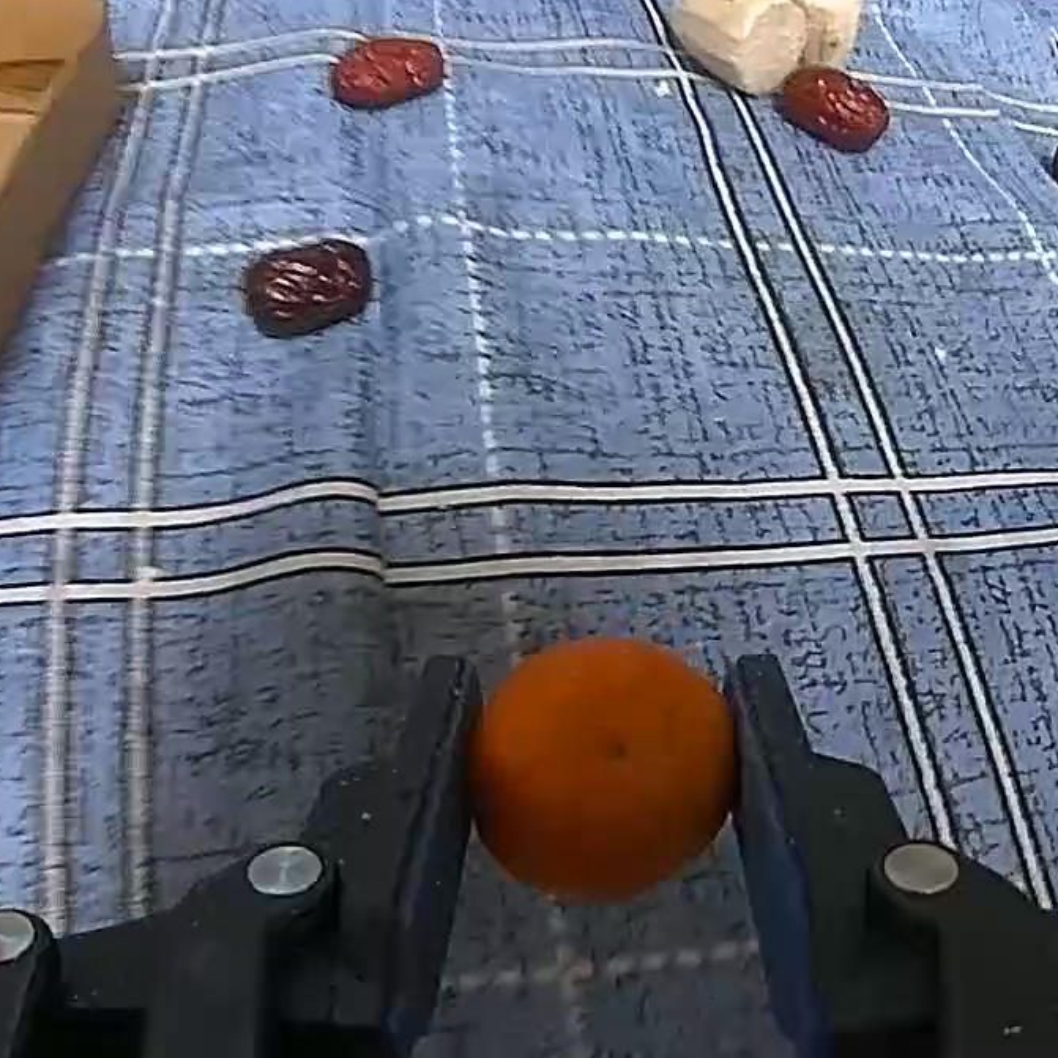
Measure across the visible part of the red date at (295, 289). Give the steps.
True size ≈ 2.7 cm
Edge pixels: (244, 300), (371, 275)
Apparent size = sqrt((371 - 244)^2 + (300 - 275)^2) = 129 px
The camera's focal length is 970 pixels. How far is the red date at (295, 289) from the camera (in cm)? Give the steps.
Depth = focal length * true size / apparent size = 970 * 2.7 / 129 = 20.3 cm
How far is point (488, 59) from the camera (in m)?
0.262
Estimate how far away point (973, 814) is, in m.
0.155
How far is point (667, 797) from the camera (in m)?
0.098
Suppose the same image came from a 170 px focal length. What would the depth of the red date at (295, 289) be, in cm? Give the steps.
Depth = focal length * true size / apparent size = 170 * 2.7 / 129 = 3.6 cm
